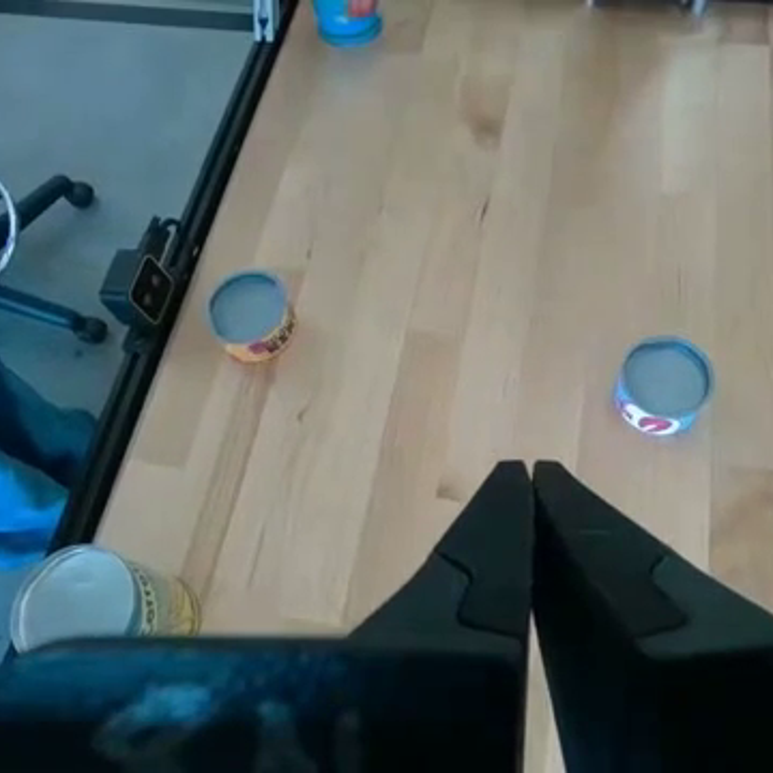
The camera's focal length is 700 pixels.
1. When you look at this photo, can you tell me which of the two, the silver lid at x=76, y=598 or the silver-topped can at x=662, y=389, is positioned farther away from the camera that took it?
the silver-topped can
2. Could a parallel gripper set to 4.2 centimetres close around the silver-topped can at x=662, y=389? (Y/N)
N
